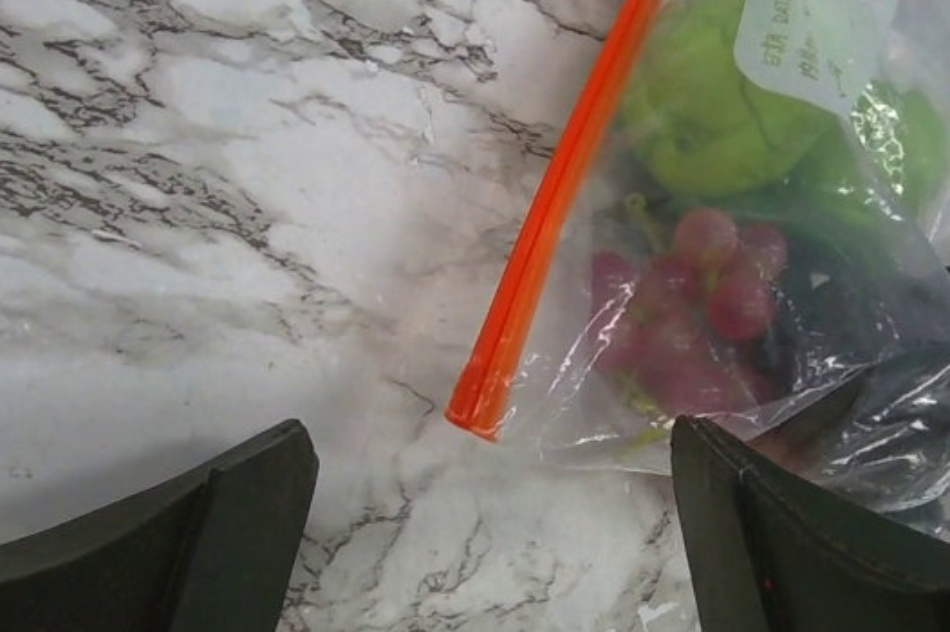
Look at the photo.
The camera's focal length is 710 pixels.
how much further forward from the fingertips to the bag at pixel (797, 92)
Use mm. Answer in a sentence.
Ignoring sideways offset, the bag is ahead of the fingertips along the gripper's pointing direction by 107 mm.
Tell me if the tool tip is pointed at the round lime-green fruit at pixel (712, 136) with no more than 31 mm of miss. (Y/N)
N
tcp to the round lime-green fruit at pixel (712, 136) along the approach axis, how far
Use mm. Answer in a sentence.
Ignoring sideways offset, the round lime-green fruit at pixel (712, 136) is ahead of the fingertips along the gripper's pointing direction by 101 mm.
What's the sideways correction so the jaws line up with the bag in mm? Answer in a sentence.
Relative to the jaws, the side-to-side position of the bag is 88 mm right.
